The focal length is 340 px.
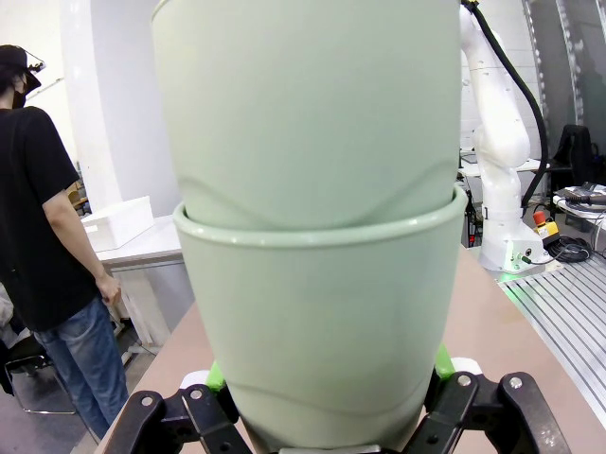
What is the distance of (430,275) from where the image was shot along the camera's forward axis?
73 millimetres

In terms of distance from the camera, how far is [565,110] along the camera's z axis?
2752mm

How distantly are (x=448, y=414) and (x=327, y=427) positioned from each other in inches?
1.34

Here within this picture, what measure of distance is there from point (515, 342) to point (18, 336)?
260.8 cm

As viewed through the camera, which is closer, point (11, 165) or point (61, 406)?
point (11, 165)

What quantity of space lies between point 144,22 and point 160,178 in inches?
47.97

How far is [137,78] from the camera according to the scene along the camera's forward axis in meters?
1.990

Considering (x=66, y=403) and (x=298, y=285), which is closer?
(x=298, y=285)

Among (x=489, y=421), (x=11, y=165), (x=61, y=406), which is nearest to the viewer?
(x=489, y=421)

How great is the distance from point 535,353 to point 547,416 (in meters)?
0.400

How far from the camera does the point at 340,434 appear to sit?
0.283ft

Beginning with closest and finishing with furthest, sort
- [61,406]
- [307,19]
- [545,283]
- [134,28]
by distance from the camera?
[307,19]
[545,283]
[61,406]
[134,28]

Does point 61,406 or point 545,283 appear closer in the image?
point 545,283

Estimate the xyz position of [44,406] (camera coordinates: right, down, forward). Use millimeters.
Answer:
(-1691, 1122, 1567)

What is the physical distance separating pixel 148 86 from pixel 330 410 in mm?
2586

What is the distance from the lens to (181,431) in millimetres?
92

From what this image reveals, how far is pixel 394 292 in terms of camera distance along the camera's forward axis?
70mm

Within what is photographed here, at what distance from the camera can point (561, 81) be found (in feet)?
8.748

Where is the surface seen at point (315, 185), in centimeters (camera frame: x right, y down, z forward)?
(0.2, -0.9, 6.3)

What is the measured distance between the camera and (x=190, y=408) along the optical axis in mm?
91

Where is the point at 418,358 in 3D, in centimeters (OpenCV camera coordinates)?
(3.0, 3.3, 8.3)

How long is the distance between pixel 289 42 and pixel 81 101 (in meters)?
2.169

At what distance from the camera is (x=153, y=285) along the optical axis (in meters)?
2.021
